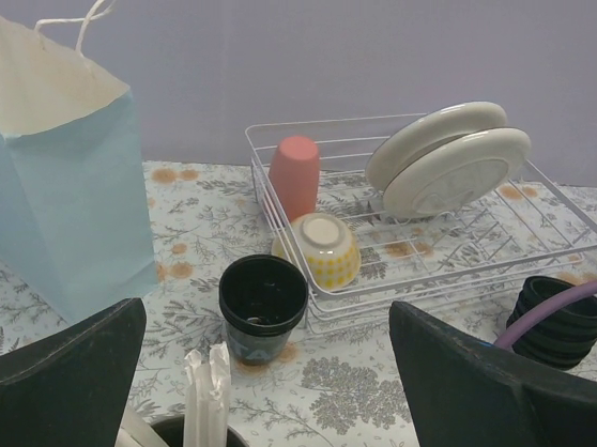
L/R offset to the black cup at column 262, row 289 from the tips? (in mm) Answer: left: 8 mm
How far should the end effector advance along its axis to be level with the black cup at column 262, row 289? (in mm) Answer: approx. 188 mm
